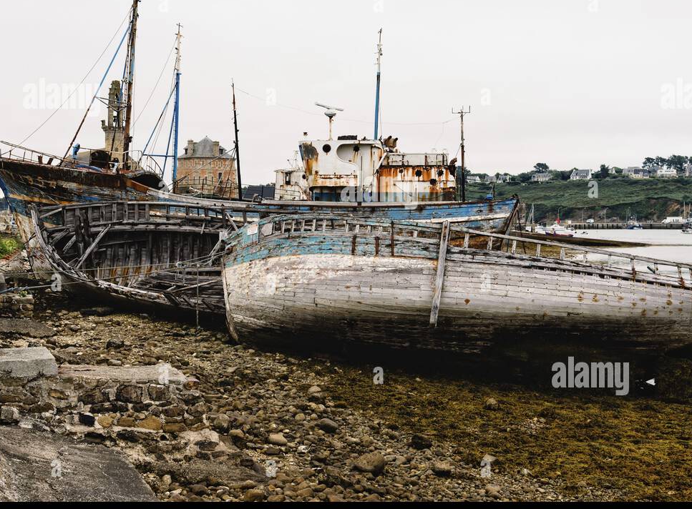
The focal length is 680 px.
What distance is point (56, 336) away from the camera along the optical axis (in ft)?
61.3

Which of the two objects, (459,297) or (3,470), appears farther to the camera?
(459,297)

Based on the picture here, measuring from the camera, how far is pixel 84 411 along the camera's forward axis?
10.8 metres

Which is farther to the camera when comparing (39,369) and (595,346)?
(595,346)

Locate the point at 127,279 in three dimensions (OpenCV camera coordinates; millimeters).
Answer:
(-8859, 981, 28292)

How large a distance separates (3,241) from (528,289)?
46012mm

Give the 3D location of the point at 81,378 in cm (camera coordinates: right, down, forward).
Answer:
(-462, 216, 1233)

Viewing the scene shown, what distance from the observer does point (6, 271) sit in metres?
31.3

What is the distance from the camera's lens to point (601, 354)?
14.8 metres

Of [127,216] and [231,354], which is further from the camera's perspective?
[127,216]

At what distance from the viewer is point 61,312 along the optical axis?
23479 millimetres

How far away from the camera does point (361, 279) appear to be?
638 inches

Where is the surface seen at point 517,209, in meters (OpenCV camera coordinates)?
(8.11, -2.11, 31.89)

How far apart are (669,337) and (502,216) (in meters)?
18.7

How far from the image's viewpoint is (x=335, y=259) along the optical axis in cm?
1662

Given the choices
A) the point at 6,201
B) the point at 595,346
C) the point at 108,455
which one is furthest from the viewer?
the point at 6,201

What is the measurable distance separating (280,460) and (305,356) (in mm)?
7356

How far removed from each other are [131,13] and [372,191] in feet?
65.2

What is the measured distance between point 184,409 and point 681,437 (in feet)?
28.0

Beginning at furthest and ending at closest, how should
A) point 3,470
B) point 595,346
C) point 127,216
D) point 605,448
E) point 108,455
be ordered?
point 127,216, point 595,346, point 605,448, point 108,455, point 3,470

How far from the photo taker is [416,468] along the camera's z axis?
9.86m

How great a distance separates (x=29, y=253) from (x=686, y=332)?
30.5 meters

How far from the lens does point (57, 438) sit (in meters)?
9.37
